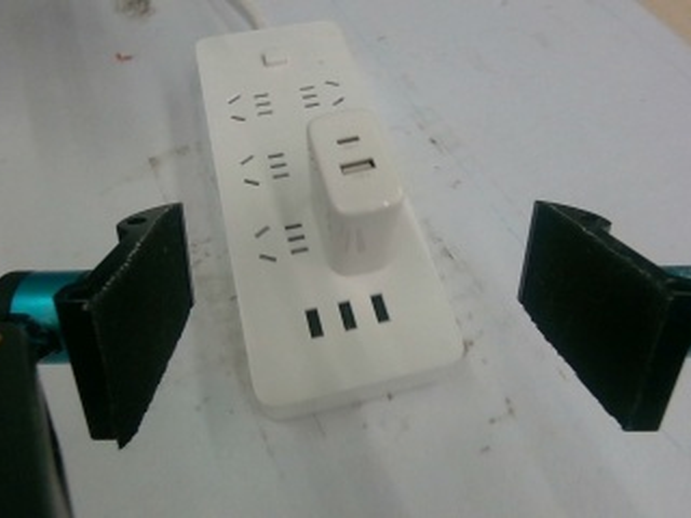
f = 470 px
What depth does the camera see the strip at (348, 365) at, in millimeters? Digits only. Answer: 184
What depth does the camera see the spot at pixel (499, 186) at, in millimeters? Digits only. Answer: 267
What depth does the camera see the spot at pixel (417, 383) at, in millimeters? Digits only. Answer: 205
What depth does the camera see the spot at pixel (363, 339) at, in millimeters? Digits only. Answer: 190
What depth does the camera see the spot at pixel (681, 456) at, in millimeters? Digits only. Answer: 206
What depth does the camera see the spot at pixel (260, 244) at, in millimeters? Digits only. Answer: 208
